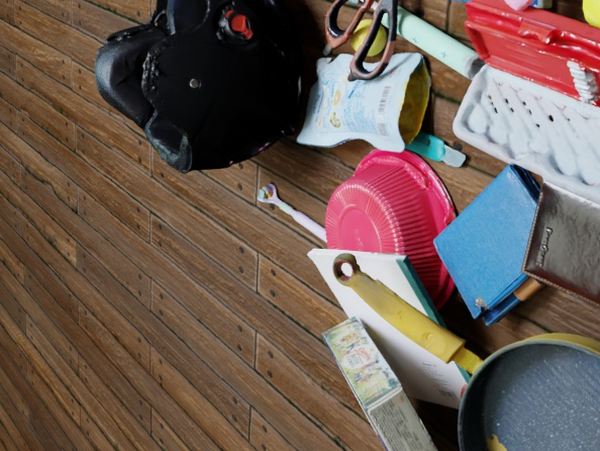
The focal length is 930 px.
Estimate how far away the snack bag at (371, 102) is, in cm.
102.9
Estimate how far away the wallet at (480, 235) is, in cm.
88.4
